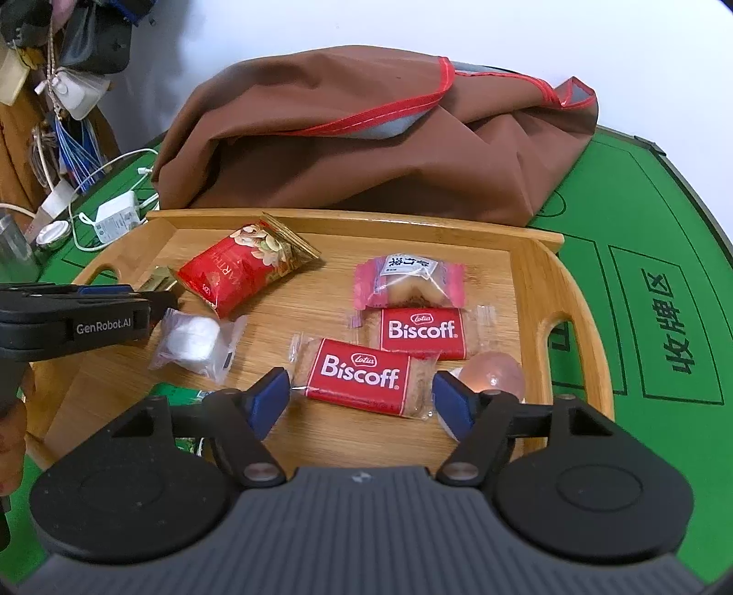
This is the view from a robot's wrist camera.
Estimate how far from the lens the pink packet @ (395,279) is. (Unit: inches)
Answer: approximately 7.7 in
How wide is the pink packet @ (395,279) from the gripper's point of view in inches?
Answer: approximately 1.2 in
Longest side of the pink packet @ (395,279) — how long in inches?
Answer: approximately 2.6 in
